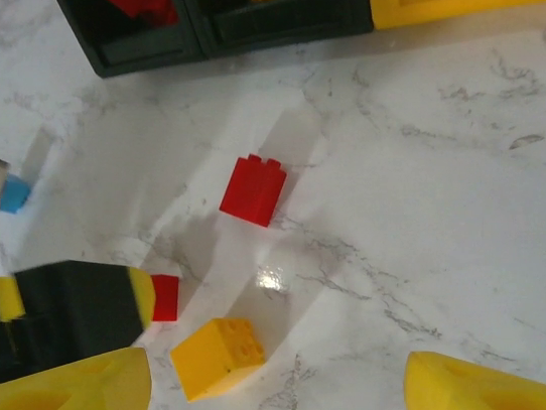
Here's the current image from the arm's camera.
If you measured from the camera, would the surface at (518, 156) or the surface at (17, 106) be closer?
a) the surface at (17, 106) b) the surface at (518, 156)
b
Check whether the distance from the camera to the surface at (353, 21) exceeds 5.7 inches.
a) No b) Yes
b
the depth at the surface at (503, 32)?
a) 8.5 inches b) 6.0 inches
a
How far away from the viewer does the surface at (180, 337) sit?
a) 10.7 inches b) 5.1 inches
a
